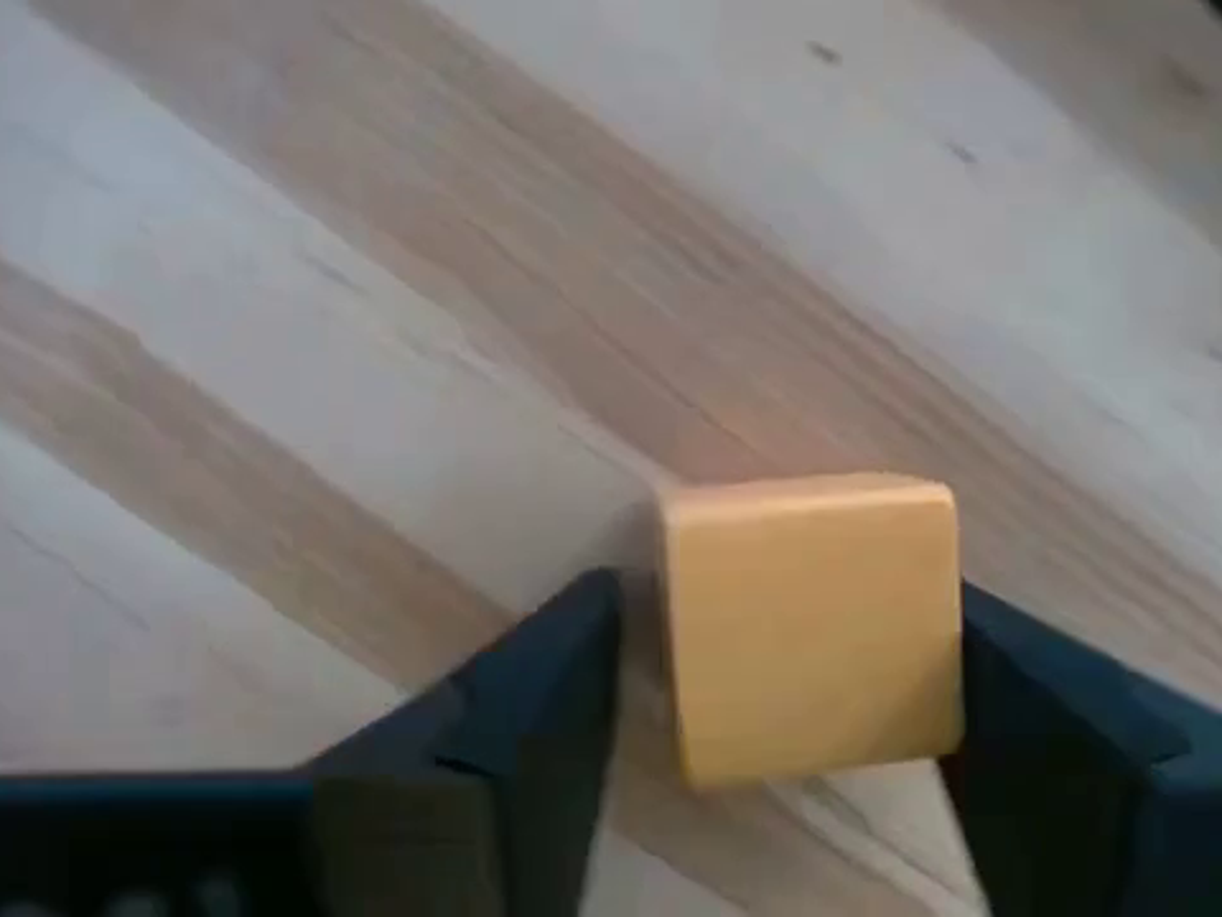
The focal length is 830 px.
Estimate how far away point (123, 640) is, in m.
0.11
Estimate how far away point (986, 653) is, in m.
0.08
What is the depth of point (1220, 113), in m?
0.12
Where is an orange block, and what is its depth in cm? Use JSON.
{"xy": [813, 584], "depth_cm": 8.4}
